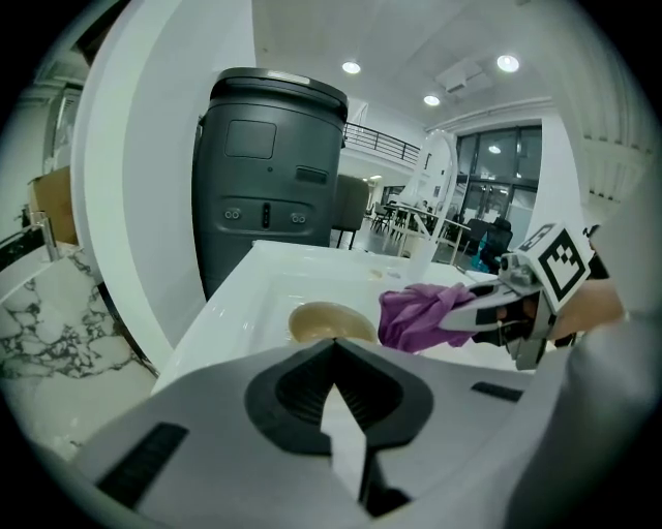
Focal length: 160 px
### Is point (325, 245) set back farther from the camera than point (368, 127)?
nope

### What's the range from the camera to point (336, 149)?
about 52.0 cm

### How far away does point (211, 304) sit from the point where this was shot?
about 16.8 cm

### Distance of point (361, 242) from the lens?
about 250.9 cm

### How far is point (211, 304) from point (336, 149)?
about 62.8 cm

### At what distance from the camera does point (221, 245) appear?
about 47.6 cm

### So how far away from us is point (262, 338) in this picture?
about 17.8 cm

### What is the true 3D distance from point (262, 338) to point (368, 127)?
about 597.0 cm

